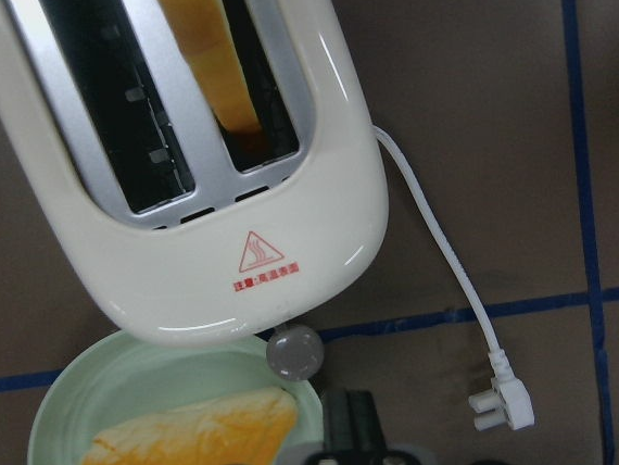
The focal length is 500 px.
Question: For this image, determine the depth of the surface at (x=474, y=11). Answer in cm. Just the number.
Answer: 34.2

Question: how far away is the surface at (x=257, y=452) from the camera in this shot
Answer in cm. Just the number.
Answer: 31.5

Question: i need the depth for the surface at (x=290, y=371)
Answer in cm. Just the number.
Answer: 21.1

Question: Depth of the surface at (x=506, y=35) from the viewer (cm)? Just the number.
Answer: 34.4

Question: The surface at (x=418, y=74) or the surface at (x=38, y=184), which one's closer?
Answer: surface at (x=38, y=184)

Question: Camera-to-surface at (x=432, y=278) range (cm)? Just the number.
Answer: 35.2

